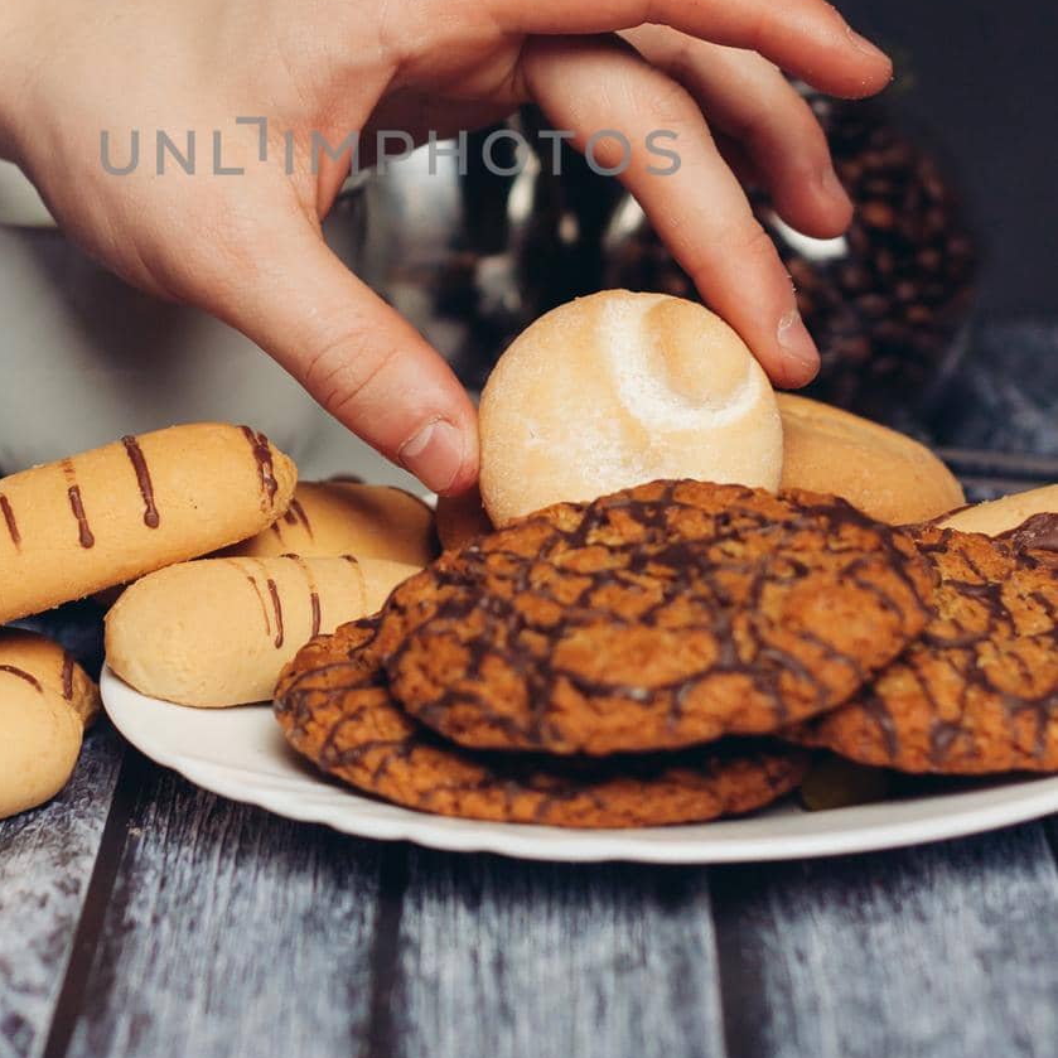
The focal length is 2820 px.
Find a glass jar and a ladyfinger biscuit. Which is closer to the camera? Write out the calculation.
Glass jar: pixel (863, 270), depth ≈ 64.9 cm
Ladyfinger biscuit: pixel (86, 526), depth ≈ 49.2 cm
Compare the depths: 49.2 < 64.9
Closer to the camera: ladyfinger biscuit
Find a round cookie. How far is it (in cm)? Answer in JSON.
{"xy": [651, 619], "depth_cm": 43.6}
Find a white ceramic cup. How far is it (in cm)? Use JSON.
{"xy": [49, 327], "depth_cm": 57.0}
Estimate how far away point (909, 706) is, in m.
0.438
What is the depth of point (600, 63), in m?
0.549
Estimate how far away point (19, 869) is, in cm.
46.7
